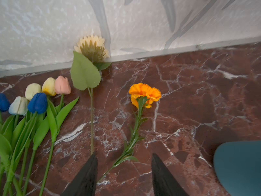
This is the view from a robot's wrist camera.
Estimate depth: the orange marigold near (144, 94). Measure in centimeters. 24.3
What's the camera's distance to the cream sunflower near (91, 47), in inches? 11.5
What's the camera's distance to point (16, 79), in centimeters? 30.3
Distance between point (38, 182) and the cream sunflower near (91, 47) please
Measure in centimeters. 31.0
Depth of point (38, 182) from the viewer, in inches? 8.3
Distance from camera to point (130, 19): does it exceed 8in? Yes
